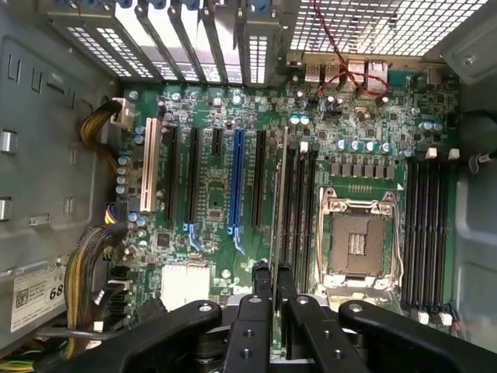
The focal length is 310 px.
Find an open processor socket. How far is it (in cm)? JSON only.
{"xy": [359, 244], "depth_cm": 28.5}
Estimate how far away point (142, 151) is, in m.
0.29
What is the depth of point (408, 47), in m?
0.24
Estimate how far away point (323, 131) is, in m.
0.29
